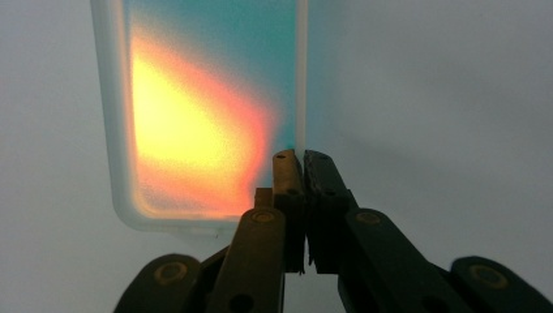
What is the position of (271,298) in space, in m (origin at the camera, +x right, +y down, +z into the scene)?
(-0.001, 0.025, 0.049)

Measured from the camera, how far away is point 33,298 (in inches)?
6.23

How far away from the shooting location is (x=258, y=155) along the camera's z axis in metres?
0.116

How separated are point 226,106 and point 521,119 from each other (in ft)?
0.408

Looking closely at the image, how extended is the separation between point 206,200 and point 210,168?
0.59 inches

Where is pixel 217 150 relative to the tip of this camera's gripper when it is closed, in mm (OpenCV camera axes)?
(-34, -9, 7)

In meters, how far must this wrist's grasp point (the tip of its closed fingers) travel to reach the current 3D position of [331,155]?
0.026

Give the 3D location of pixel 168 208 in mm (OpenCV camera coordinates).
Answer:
(-50, 24, 131)

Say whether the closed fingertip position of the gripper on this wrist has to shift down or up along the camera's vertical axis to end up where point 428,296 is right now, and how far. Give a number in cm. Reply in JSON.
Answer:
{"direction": "down", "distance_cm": 1.8}

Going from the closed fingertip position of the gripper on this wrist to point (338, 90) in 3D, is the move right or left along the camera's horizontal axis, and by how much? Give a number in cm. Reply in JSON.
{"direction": "right", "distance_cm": 1.9}

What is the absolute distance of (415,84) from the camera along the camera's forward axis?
4.82 inches

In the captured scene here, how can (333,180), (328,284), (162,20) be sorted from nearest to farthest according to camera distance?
1. (333,180)
2. (162,20)
3. (328,284)

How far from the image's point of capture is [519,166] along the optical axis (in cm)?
12.2

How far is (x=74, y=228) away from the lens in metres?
0.150

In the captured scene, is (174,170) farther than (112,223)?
No

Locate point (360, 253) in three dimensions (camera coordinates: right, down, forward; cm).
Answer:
(1.8, 2.1, 6.1)

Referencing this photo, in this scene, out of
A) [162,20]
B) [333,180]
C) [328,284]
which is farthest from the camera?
[328,284]

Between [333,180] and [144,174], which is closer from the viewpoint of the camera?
[333,180]

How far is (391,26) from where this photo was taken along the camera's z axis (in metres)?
0.120

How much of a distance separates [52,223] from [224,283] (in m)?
0.150

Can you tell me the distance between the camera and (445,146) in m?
0.124

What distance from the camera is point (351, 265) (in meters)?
0.067

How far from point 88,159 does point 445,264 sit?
18.2cm

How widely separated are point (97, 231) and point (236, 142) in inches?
3.78

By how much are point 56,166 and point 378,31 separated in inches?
6.73

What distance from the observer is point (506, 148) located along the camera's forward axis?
12.2 centimetres

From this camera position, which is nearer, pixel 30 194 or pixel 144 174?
pixel 144 174
